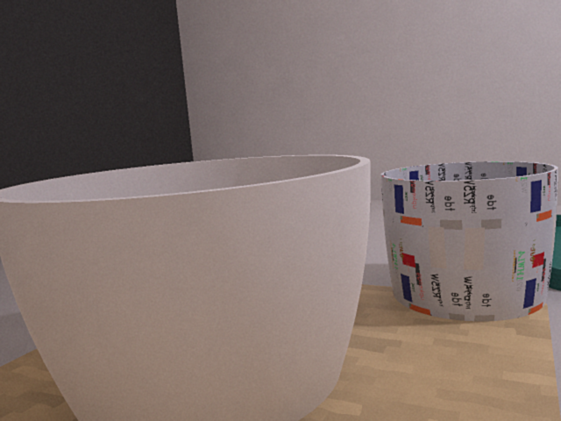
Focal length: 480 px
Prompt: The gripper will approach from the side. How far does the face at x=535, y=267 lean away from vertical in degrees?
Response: 4

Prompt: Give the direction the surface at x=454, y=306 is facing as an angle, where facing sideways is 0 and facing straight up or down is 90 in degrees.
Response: 7

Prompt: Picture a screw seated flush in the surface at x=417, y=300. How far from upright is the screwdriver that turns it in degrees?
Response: 83

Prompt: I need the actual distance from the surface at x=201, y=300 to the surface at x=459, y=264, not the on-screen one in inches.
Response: 7

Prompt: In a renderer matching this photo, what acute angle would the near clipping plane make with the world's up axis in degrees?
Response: 10

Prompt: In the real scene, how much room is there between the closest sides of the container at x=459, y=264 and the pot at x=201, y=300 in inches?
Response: 2

